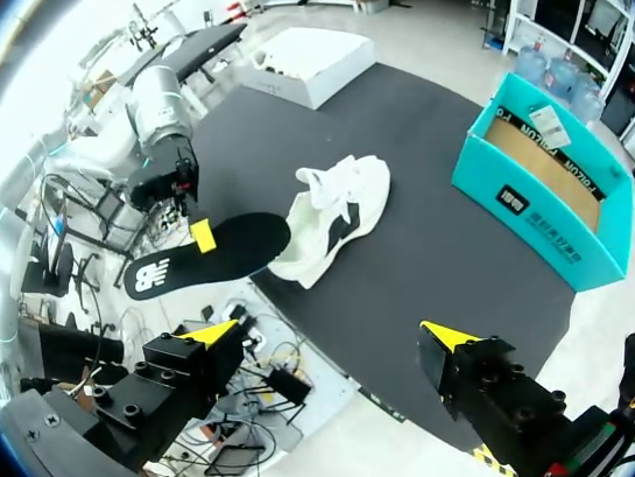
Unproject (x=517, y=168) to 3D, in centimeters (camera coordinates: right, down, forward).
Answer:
(30.1, -10.7, 27.1)

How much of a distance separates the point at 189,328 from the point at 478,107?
138.0 centimetres

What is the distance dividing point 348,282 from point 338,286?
2.0cm

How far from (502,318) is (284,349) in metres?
0.948

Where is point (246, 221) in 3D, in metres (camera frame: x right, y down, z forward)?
(-0.104, -0.026, 0.352)

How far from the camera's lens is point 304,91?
0.560 metres

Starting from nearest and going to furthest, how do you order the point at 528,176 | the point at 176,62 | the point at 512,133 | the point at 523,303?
the point at 528,176 → the point at 523,303 → the point at 512,133 → the point at 176,62

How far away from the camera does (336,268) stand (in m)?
0.456

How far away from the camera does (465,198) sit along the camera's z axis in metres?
0.429

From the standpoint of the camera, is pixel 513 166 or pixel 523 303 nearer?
pixel 513 166

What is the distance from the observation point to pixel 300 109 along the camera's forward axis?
62.4 centimetres

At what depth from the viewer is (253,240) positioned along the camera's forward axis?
343 mm

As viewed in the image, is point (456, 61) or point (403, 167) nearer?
point (403, 167)

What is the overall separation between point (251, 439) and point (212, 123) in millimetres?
1204

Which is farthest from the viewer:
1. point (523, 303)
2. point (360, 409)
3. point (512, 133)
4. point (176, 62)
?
point (176, 62)

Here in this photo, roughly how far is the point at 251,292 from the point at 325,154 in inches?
34.81

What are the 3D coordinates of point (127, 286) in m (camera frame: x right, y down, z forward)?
(-0.257, 0.063, 0.256)

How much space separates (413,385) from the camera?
351 mm

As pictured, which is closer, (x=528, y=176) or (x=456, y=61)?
(x=528, y=176)

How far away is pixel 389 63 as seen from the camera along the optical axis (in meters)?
1.718

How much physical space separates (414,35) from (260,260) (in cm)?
289.4

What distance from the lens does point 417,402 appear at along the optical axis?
33.8 cm

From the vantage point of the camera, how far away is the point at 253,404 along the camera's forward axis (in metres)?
0.951
